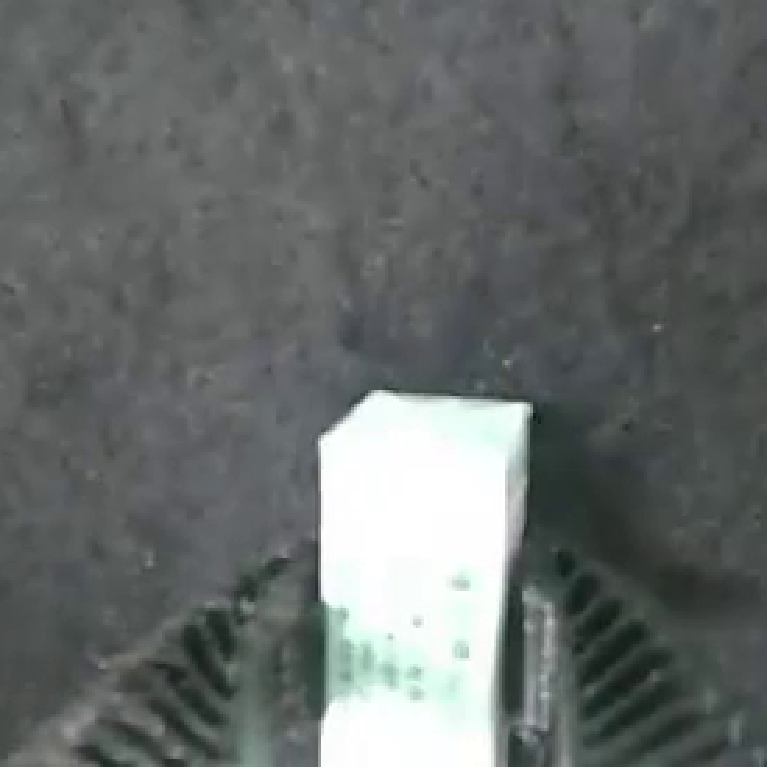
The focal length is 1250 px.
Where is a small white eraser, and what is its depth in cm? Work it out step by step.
Pixel: (416, 701)
Opposite edges: (324, 713), (502, 721)
Apparent size = √((502 − 324)² + (721 − 713)²) = 178 px
True size ≈ 1.8 cm
Depth = focal length × true size / apparent size = 1250 × 1.8 / 178 = 12.6 cm
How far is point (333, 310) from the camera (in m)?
0.124
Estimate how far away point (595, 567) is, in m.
0.125
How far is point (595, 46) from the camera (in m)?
0.114
